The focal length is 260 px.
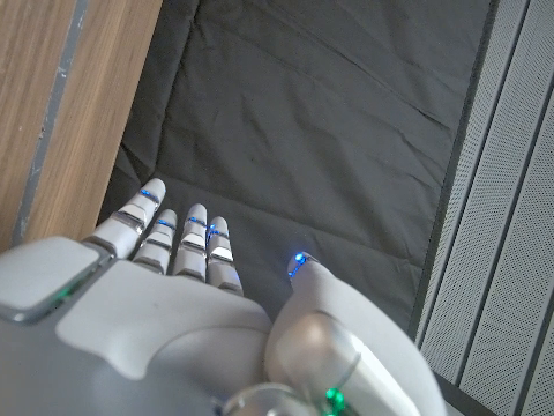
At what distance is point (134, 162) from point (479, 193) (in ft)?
5.063

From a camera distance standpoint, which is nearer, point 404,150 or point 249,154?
point 249,154

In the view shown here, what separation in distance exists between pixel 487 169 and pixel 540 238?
0.350 meters

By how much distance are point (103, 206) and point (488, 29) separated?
3.594 ft

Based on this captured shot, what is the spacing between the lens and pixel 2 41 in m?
0.114

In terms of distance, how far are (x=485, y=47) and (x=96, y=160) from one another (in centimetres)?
103.6

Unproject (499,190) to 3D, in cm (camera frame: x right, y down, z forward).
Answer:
(99.3, -7.3, 134.5)

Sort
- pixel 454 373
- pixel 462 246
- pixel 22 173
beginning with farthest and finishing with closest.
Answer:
1. pixel 462 246
2. pixel 454 373
3. pixel 22 173

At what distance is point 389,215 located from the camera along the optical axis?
2.271ft

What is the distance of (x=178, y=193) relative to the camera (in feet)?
1.534

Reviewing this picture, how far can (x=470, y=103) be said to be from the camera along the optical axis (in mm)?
814

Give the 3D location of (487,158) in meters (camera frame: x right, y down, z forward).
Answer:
(0.990, -0.215, 1.410)

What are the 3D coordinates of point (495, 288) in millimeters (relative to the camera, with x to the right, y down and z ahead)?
(918, 320, 1252)

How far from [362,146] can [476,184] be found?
3.500ft

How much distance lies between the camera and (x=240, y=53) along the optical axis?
521 millimetres

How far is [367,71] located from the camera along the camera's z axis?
0.657m

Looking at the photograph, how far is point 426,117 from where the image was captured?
29.19 inches

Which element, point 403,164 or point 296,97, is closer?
point 296,97

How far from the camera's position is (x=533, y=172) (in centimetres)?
127.8

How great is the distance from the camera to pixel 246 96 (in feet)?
1.726

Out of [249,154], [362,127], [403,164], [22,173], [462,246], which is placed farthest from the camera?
[462,246]

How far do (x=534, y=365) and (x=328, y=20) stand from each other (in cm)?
134.5

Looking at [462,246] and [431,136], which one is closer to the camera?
[431,136]
